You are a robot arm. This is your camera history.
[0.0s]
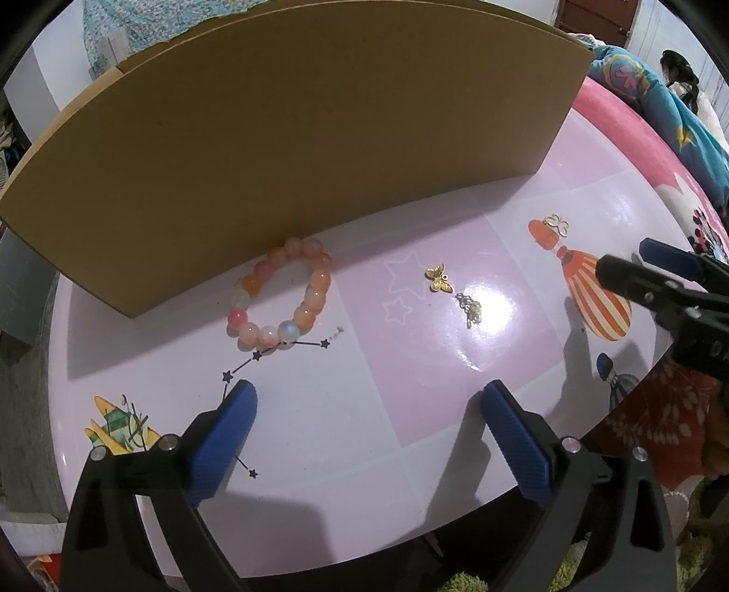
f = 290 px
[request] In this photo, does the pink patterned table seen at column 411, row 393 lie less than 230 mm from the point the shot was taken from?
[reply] Yep.
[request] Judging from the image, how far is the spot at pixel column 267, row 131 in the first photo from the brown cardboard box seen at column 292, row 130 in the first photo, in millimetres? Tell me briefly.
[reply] 9 mm or so.
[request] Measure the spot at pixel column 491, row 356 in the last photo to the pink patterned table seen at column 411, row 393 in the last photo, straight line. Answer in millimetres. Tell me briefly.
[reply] Straight line: 41 mm.
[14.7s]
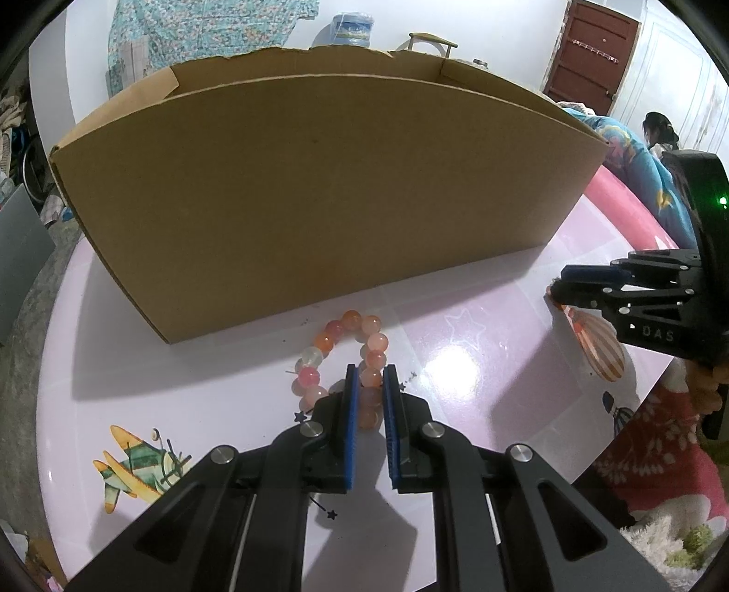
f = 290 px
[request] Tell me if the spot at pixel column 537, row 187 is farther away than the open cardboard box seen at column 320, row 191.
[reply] Yep.
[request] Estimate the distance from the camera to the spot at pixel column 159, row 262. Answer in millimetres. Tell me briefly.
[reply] It's about 82 mm away.
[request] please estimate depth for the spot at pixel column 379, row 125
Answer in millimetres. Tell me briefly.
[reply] I'd say 76 mm.
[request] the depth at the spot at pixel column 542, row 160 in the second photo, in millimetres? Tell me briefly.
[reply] 115 mm.
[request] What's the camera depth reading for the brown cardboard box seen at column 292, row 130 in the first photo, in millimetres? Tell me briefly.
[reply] 85 mm, roughly.
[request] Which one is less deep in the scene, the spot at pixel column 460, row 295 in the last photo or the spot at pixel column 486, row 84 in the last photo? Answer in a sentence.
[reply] That's the spot at pixel column 460, row 295 in the last photo.
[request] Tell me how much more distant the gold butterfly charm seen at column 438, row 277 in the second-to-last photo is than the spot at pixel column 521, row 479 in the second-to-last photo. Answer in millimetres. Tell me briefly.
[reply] Just about 69 mm.
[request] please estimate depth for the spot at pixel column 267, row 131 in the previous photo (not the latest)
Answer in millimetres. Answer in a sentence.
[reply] The spot at pixel column 267, row 131 in the previous photo (not the latest) sits about 80 mm away.
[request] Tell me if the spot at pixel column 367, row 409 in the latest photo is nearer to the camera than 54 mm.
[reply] Nope.
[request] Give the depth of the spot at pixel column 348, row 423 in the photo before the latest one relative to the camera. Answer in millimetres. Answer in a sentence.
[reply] The camera is 107 mm from the spot at pixel column 348, row 423 in the photo before the latest one.
